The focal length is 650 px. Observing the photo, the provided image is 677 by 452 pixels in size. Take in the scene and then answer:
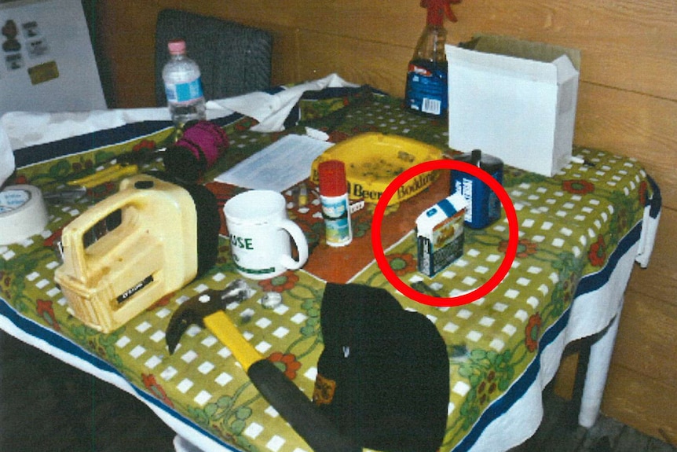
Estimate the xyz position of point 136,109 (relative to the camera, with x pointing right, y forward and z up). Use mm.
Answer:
(-436, 1403, 251)

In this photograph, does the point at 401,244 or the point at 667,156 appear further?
the point at 667,156

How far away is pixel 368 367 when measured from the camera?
72 centimetres

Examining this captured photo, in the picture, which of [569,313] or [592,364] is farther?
[592,364]

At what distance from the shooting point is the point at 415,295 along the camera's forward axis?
86 centimetres

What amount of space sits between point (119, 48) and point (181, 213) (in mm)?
1699

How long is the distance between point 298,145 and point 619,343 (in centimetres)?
89

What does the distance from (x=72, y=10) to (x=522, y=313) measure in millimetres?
1978

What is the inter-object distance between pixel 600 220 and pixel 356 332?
49 cm

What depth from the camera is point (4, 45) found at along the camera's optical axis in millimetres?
2027

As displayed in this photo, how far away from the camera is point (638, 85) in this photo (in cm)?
123

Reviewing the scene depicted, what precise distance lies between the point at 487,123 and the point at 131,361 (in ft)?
2.44

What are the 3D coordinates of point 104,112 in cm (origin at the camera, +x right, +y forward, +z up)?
(-48, 134, 23)

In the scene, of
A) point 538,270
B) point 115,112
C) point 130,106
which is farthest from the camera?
point 130,106

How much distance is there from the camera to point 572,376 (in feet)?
5.45

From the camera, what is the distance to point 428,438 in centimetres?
68

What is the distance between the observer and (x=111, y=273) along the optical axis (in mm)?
829

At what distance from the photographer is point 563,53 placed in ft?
3.86

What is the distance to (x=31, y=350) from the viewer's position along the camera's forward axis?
77.2 inches

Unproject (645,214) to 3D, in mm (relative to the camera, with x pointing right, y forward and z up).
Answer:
(580, 1227, 22)

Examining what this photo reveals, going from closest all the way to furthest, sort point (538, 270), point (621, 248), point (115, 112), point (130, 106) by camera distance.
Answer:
point (538, 270) → point (621, 248) → point (115, 112) → point (130, 106)

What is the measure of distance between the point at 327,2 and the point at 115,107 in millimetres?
1197

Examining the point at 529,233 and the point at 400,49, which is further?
the point at 400,49
